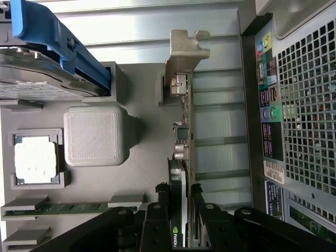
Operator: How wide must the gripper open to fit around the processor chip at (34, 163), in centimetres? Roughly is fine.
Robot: 4
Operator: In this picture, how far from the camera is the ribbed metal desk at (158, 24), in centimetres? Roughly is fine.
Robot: 24
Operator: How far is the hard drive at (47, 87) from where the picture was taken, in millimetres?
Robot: 142
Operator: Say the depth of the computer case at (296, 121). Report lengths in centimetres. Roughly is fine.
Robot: 17
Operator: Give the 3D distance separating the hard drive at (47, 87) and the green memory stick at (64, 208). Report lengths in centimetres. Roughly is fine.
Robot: 14
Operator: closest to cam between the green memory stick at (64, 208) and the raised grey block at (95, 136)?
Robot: raised grey block
